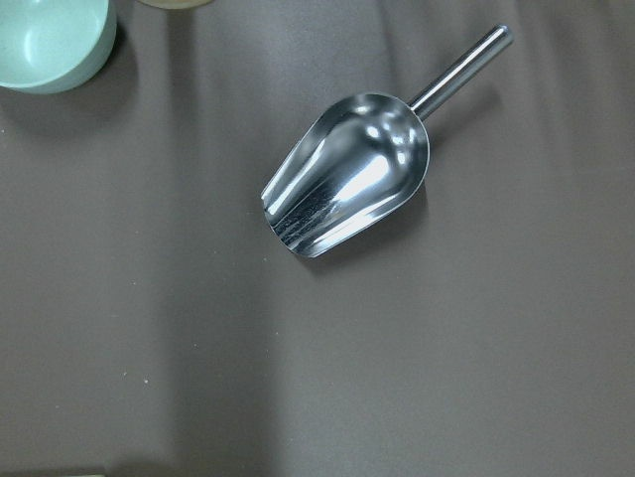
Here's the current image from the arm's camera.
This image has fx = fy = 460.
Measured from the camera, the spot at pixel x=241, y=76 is 41cm away.
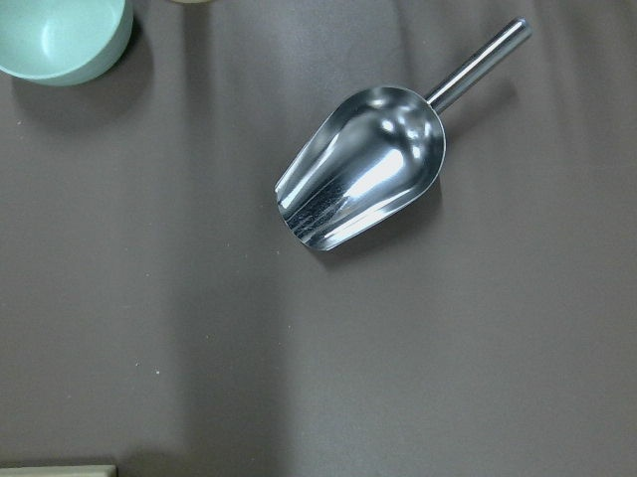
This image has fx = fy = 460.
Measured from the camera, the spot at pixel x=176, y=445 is 38cm away.
